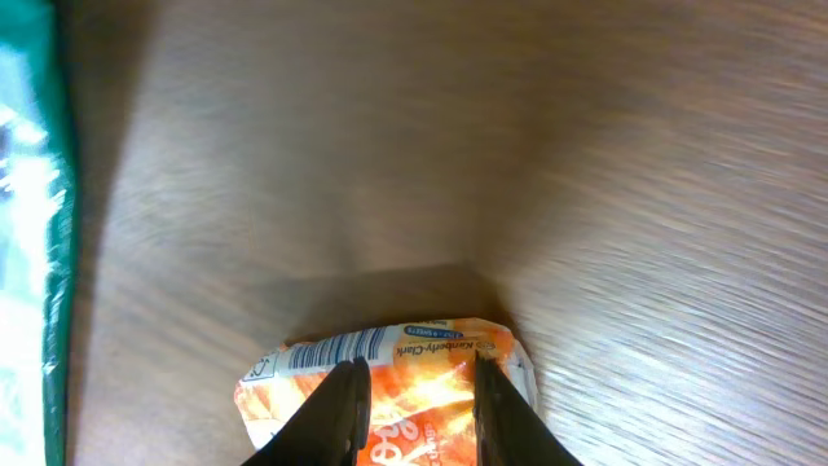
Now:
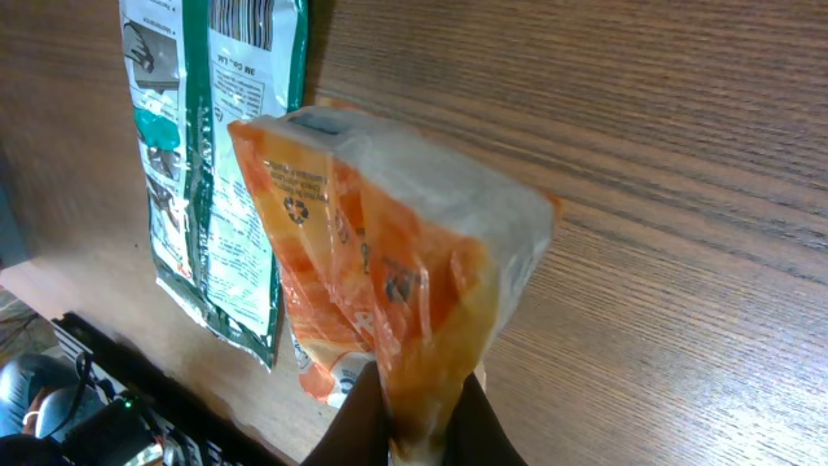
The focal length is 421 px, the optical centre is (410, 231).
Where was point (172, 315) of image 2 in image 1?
out of view
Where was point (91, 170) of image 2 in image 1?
out of view
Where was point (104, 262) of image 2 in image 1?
out of view
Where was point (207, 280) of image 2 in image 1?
out of view
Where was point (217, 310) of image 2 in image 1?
out of view
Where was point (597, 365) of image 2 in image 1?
out of view
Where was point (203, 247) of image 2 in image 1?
out of view
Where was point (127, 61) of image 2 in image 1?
out of view
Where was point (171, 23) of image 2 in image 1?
out of view
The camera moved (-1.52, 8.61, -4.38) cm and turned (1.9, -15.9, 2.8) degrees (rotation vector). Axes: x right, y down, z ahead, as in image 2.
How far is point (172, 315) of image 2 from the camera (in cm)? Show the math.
Same point in image 1: out of view, so can't triangulate
Depth ≈ 38.9 cm
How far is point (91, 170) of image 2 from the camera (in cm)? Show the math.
Same point in image 1: out of view, so can't triangulate
Depth ≈ 36.3 cm
